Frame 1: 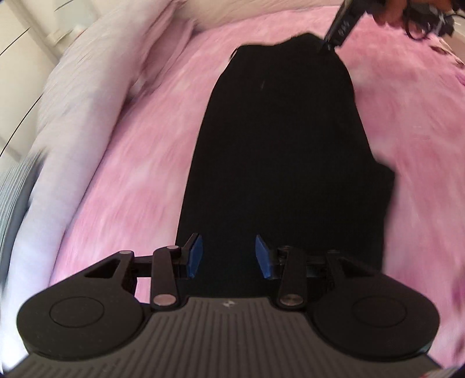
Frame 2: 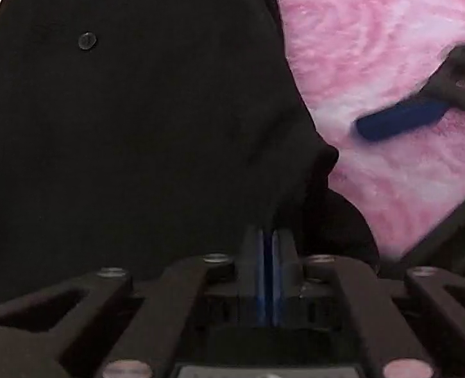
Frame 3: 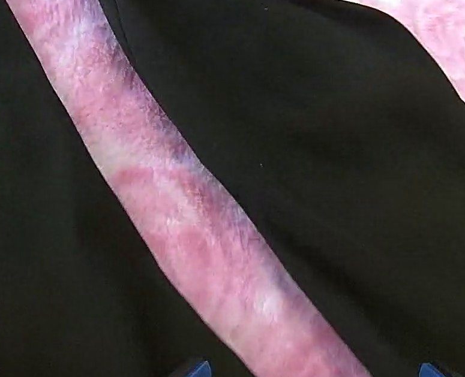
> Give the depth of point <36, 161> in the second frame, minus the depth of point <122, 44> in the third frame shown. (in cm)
6.4
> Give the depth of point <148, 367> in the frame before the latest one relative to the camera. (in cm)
6.8
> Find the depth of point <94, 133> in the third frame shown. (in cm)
20.4
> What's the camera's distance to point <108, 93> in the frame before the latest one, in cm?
29.0
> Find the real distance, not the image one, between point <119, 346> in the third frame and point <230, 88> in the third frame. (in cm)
13.2
